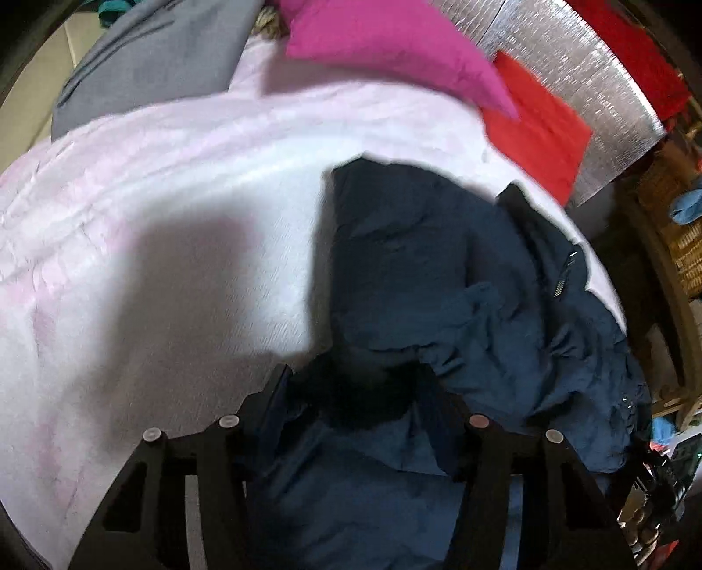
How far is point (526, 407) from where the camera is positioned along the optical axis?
0.426 feet

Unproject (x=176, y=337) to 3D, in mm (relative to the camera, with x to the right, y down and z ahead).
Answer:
(-93, 21, 120)

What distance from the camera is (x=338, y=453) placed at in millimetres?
107

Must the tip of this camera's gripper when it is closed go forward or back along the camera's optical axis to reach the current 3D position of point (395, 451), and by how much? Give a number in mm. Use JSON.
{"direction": "back", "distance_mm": 23}

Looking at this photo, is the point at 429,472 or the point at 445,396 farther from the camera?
the point at 429,472

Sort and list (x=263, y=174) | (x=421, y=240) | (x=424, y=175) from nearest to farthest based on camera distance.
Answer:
(x=421, y=240)
(x=263, y=174)
(x=424, y=175)

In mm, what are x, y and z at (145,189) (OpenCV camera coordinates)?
(-156, -83, 147)

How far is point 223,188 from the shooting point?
0.532 feet

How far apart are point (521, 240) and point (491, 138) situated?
17.32 inches

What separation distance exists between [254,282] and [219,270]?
0.023 metres

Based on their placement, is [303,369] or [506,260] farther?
[506,260]

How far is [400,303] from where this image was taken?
0.124m

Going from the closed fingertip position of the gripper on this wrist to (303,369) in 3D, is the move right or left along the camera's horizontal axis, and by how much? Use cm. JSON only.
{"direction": "left", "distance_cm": 2.3}

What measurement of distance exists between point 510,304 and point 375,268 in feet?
0.319

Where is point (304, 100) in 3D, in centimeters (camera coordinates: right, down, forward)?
(-6.3, -26.5, 28.4)

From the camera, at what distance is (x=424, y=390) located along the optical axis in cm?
9.9

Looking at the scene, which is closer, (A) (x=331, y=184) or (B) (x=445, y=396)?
(B) (x=445, y=396)

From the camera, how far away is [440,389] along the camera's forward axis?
0.092m

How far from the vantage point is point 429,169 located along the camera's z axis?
224mm

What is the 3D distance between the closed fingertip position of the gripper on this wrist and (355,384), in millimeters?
14

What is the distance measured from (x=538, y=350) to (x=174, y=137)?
360 millimetres

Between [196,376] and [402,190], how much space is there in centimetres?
16.8

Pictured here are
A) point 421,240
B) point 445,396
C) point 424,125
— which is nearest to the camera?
point 445,396

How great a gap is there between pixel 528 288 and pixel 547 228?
111mm

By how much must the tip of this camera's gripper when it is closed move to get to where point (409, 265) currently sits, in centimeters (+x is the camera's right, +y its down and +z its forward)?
(3.0, -5.2, 0.8)

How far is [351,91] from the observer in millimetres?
299

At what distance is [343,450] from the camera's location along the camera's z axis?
0.108 m
